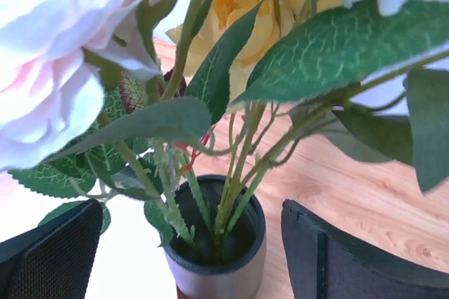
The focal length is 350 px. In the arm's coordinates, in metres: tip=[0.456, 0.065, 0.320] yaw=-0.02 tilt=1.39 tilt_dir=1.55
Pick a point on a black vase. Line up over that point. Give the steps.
Black vase: at (219, 284)
Spot straight below the gripper: (198, 260)
Gap right in the image ~ 0.014 m
Gap up in the image ~ -0.009 m
Image right, in the arm's axes = (cos(yaw), sin(yaw)) = (cos(-0.02), sin(-0.02)) = (1.000, -0.020)
Image up, in the arm's axes = (-sin(yaw), cos(yaw)) = (0.020, 1.000)
Move = gap right * image right + gap up * image up = 0.014 * (1.000, -0.020) + (-0.009) * (0.020, 1.000) = (0.014, -0.009) m
Goal = tip + move = (0.456, 0.065) + (0.014, -0.009) = (0.470, 0.056) m
Length of the move = sqrt(0.014**2 + (-0.009)**2) = 0.017 m
Lined up before the move (within 0.02 m)? 0.017 < 0.02, so yes
